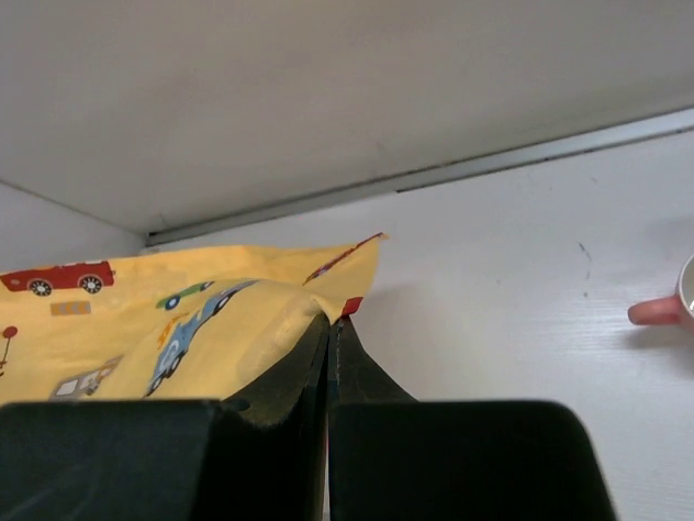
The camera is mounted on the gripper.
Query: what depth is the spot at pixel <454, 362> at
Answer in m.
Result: 0.509 metres
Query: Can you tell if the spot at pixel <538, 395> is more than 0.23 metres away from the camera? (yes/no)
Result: Yes
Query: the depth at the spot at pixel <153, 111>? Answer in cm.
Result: 53.5 centimetres
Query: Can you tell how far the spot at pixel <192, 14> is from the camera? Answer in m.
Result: 0.408 metres
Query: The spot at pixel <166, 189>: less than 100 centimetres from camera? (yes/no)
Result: Yes
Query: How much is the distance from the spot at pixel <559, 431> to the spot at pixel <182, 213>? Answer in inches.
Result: 32.6 inches
